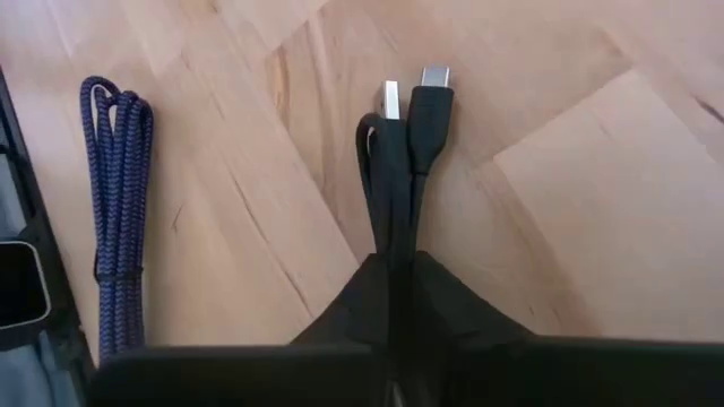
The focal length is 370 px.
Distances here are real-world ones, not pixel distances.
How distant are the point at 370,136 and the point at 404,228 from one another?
0.031 meters

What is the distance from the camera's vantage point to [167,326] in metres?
0.157

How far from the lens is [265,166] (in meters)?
0.138

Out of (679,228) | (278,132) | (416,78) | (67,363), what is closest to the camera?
(679,228)

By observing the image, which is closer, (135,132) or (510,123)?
(510,123)

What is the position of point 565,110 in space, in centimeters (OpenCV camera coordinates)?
(5.5, -2.5, 9.7)

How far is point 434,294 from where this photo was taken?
0.255 feet

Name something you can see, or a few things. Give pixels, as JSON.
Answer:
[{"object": "bundled black USB cable", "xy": [395, 170]}]

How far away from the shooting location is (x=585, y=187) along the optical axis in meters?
0.095

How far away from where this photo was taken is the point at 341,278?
123 mm

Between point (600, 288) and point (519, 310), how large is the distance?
2.0 cm

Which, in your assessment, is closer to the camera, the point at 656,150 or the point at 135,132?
the point at 656,150

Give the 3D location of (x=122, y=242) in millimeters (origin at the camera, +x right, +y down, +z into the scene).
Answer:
(-95, 15, 148)

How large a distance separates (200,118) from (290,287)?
0.263 ft

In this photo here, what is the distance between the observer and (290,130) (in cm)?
13.3

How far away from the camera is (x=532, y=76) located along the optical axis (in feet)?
0.330

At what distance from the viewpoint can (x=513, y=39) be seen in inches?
4.05
